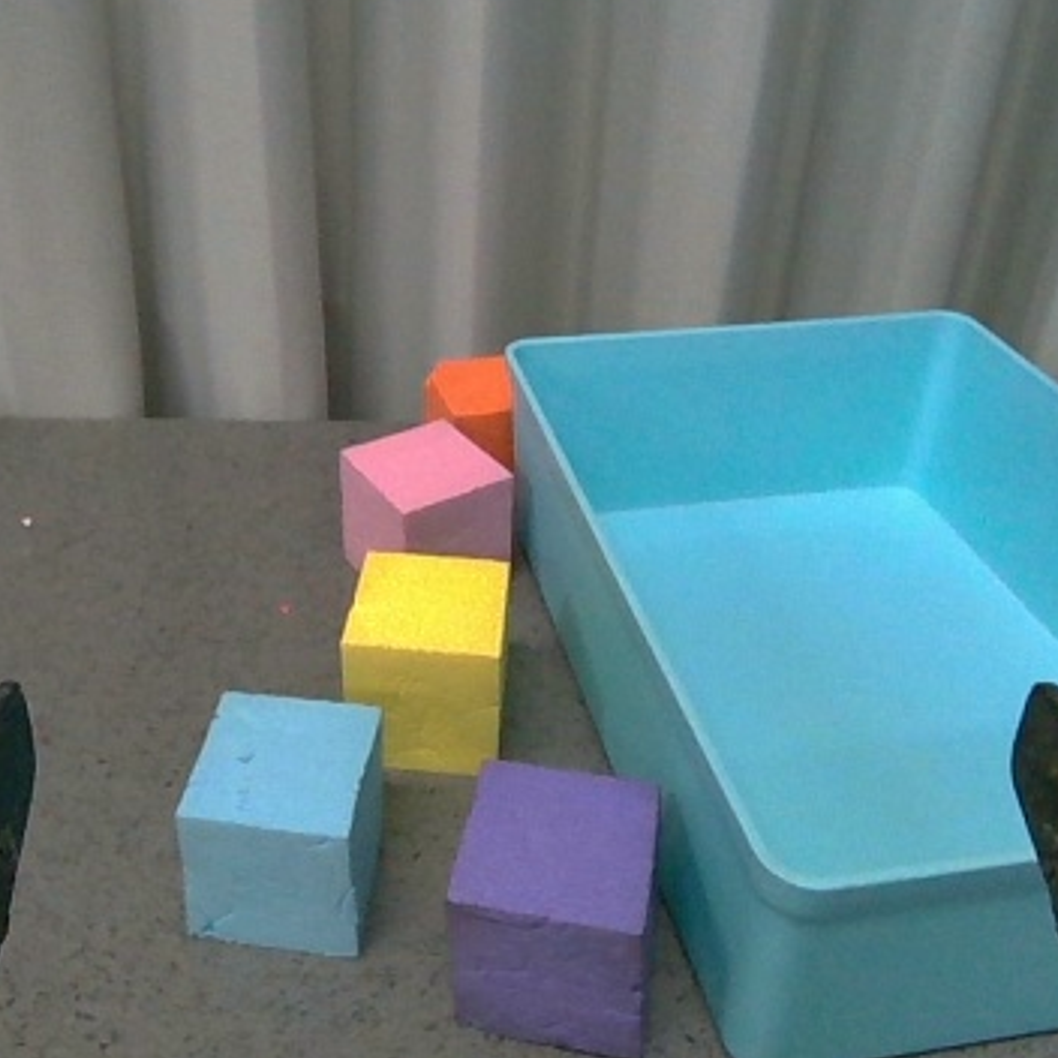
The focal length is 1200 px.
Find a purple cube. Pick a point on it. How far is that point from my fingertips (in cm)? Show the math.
Where the fingertips would meet: at (495, 716), depth: about 10.0 cm
Purple cube: at (554, 903), depth: about 34.2 cm
Forward = object depth - fingertip depth = 34.2 - 10.0 = 24.2 cm
Right of the fingertips: about 3.6 cm
Down from the fingertips: about 10.8 cm
Total distance = sqrt(forward^2 + right^2 + down^2) = sqrt(24.2^2 + 3.6^2 + 10.8^2) = 26.7 cm
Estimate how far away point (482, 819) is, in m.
0.370
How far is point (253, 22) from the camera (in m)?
0.599
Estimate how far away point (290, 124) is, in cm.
63.3
